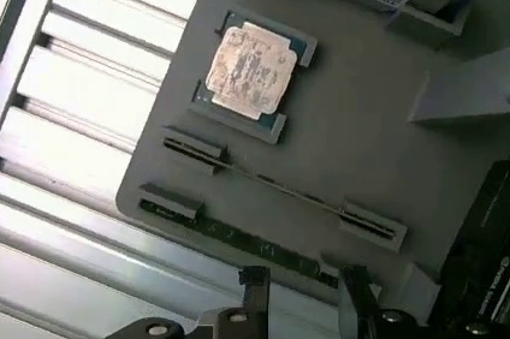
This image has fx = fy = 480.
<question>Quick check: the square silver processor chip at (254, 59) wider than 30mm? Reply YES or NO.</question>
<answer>YES</answer>
